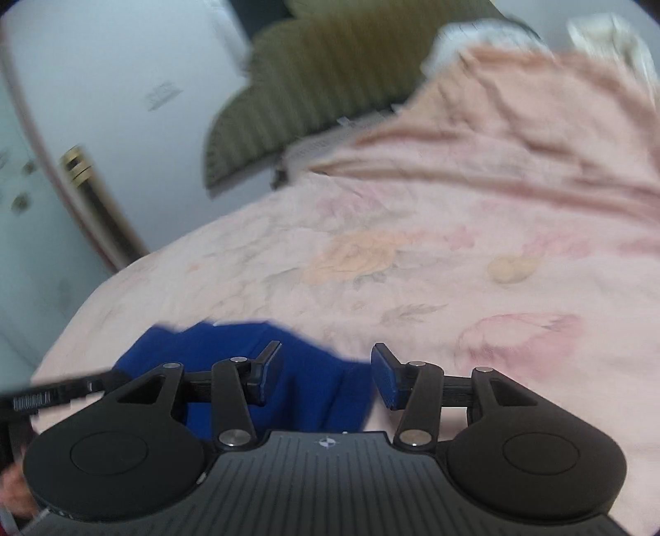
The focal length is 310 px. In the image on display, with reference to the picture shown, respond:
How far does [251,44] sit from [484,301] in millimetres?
1512

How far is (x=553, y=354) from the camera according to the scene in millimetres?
133

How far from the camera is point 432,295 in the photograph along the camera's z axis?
0.696 ft

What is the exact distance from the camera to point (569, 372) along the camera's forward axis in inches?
4.72

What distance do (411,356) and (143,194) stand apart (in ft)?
5.389

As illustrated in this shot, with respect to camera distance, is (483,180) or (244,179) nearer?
(483,180)

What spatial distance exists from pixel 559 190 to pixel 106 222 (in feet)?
5.212

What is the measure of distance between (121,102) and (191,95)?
40.2 cm

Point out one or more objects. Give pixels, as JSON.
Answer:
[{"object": "glass sliding door", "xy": [25, 206]}]

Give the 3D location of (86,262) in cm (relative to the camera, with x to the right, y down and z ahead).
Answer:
(-136.0, -8.2, 131.3)

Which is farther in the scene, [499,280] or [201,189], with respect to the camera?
[201,189]

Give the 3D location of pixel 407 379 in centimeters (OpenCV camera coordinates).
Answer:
(2.6, 3.4, 9.4)

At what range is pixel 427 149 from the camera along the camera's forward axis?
0.380m

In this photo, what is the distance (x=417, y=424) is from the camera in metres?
0.063

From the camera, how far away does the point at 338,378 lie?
0.177 meters

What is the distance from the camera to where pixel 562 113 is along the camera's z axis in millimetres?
292

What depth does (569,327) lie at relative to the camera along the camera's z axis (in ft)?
0.447

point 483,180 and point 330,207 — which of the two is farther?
point 330,207
